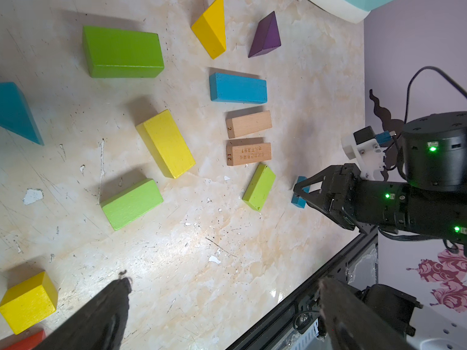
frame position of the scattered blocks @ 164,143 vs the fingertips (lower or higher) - Higher.
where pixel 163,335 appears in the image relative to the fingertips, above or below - Below.
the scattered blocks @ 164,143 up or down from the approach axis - Up.
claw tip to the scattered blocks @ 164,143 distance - 0.143 metres.
